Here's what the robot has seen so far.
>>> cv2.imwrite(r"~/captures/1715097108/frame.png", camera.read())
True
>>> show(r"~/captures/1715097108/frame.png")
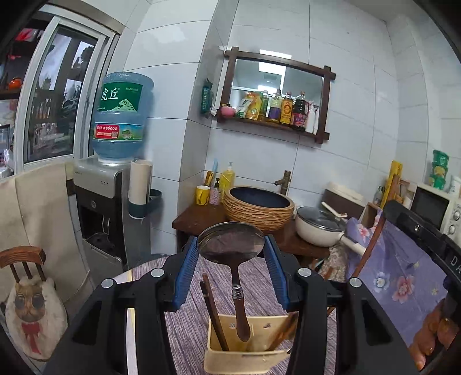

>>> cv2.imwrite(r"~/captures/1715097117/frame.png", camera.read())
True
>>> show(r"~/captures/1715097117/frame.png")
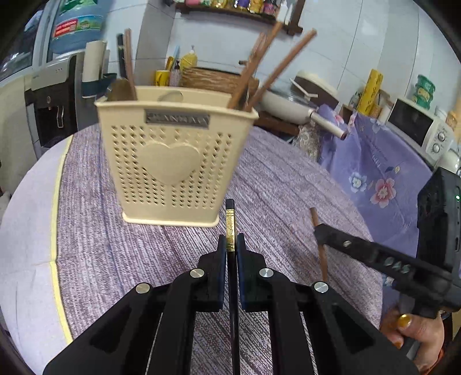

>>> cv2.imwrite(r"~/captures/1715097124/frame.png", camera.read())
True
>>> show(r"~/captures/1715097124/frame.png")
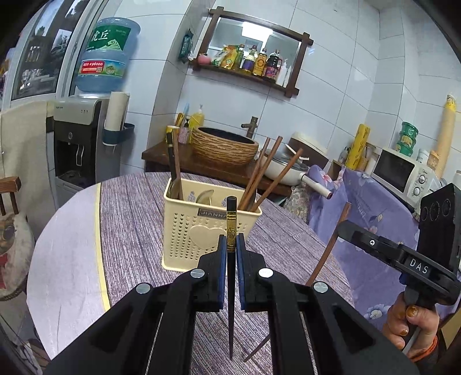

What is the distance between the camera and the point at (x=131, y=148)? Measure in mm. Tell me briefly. Approximately 828 millimeters.
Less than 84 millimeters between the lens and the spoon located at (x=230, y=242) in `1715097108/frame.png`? No.
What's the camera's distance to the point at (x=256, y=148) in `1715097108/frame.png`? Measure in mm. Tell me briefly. About 1113 millimeters from the camera.
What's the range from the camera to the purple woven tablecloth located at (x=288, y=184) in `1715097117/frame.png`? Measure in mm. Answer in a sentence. The depth is 350 millimeters.
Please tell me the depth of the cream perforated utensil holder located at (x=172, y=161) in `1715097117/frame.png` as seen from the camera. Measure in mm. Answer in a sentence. It's 150 millimeters away.
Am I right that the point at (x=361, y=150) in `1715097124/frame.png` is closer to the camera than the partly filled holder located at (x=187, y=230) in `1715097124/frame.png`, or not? No.
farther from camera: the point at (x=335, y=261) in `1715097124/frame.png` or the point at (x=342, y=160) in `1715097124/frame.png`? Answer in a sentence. The point at (x=342, y=160) in `1715097124/frame.png` is the farther one.
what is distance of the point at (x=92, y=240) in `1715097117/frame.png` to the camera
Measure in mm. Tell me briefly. Around 165 millimeters.
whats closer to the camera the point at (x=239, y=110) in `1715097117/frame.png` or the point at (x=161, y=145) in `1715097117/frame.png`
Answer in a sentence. I'd say the point at (x=161, y=145) in `1715097117/frame.png`.
